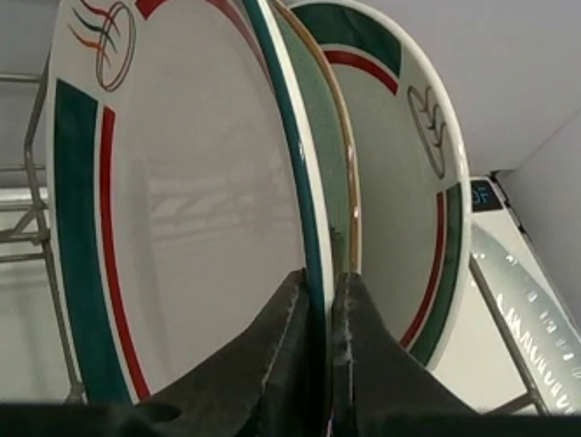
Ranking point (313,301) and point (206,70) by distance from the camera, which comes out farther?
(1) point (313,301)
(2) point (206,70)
(2)
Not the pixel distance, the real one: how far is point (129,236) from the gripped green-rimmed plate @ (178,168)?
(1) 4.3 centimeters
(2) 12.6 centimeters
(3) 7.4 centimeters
(1)
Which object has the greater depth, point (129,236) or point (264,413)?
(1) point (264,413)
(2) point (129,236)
(2)
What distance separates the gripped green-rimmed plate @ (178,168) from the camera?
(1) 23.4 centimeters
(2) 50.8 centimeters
(1)
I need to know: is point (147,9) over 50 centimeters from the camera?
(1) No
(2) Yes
(1)
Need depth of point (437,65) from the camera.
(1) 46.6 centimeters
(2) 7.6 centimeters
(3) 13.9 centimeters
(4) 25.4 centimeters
(1)
